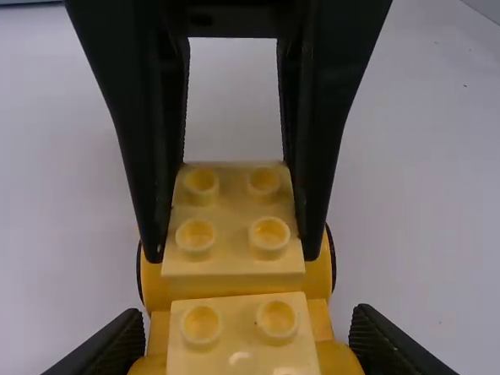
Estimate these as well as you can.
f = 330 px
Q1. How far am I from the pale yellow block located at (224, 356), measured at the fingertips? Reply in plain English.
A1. Straight-line range from the fingertips to the pale yellow block located at (224, 356): 3.0 cm.

